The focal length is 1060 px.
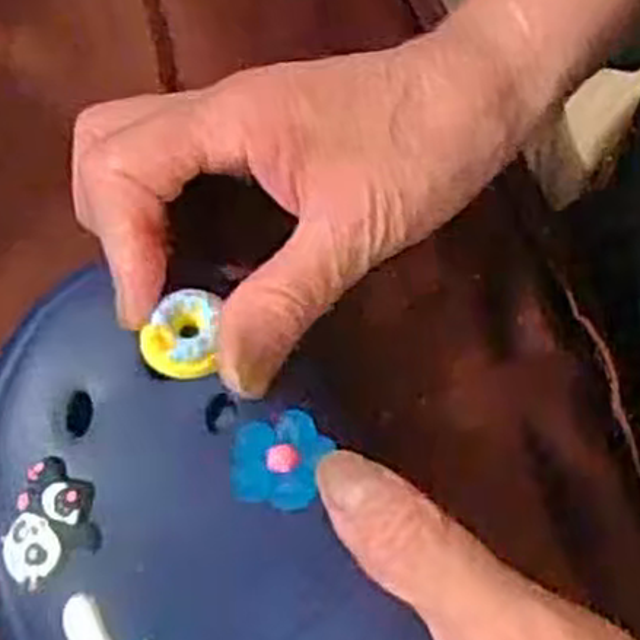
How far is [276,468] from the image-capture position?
0.838 ft

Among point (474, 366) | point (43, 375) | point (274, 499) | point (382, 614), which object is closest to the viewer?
point (382, 614)

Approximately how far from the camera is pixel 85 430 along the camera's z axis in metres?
0.28

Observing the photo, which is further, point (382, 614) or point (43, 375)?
point (43, 375)

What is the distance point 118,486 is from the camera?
0.27m

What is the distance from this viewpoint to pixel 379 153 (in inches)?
10.64

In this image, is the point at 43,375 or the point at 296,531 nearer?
the point at 296,531

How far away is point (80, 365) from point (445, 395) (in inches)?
4.20

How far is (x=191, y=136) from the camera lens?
0.27 metres

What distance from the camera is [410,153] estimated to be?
0.27 m

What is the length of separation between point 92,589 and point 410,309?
0.12 meters

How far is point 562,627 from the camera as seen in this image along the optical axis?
0.671 ft

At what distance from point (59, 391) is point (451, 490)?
11.5cm

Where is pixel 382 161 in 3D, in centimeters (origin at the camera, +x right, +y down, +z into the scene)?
(1.6, -4.1, 27.0)

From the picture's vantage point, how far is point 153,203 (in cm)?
27.4

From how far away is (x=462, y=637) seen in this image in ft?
0.69

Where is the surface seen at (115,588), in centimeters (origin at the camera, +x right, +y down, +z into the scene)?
(-4.7, 6.2, 26.1)

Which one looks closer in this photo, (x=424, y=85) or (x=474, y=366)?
(x=424, y=85)

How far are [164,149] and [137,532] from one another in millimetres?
94

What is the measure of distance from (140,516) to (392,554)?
0.233 ft

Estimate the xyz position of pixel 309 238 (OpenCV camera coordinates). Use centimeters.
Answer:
(-0.2, -2.1, 27.2)

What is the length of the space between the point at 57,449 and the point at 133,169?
0.07m

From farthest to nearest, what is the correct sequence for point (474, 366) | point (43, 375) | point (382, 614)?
1. point (474, 366)
2. point (43, 375)
3. point (382, 614)
